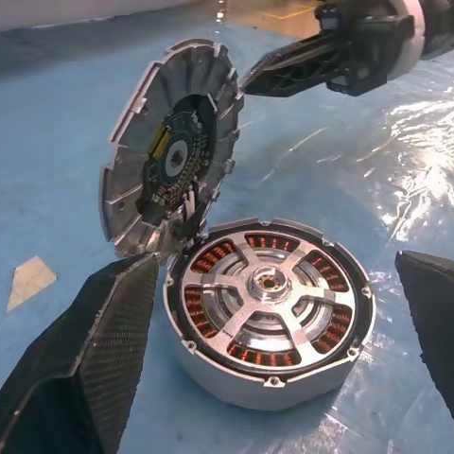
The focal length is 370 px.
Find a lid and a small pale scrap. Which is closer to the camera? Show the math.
Lid: at (173, 137), depth ≈ 14.0 cm
Small pale scrap: at (32, 276), depth ≈ 20.2 cm
Comparison: 14.0 < 20.2
Answer: lid
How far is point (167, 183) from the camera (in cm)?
14.8
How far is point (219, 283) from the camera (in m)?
0.161
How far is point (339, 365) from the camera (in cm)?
13.7
